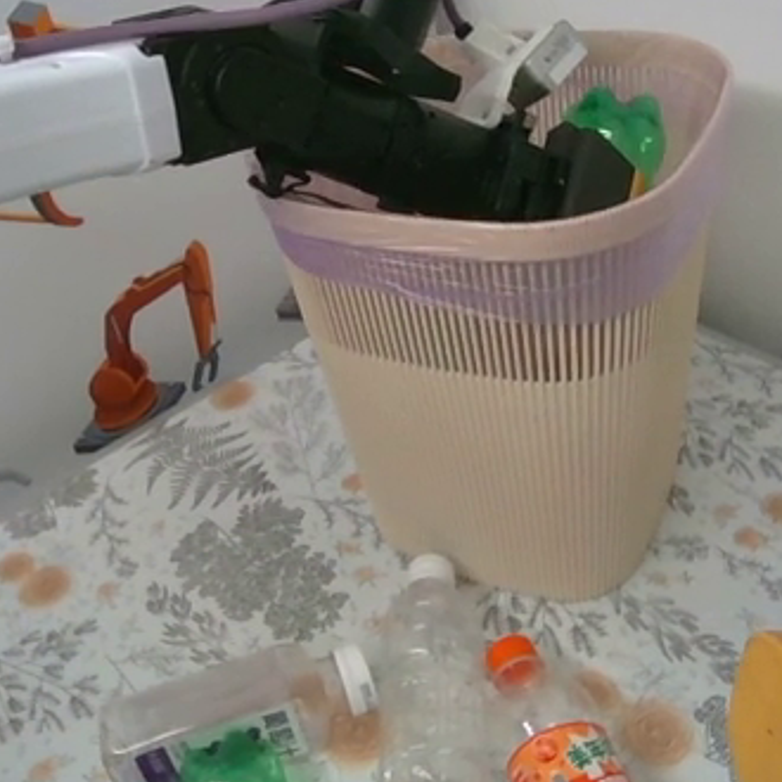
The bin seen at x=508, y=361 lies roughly 405 mm from the fingertips.
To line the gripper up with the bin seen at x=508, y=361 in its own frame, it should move 85 mm to the right and 153 mm down.
